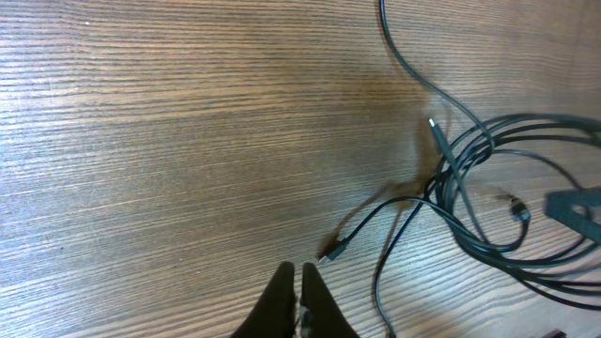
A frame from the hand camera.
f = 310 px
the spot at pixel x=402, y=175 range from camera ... 255 millimeters.
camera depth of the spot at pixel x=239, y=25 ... 180 millimeters.
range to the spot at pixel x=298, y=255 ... 231 millimeters.
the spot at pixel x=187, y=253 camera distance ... 196 millimeters.
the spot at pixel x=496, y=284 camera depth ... 347 millimeters.
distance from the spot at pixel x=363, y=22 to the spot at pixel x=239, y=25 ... 88 millimeters.
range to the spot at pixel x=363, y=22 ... 212 millimeters.
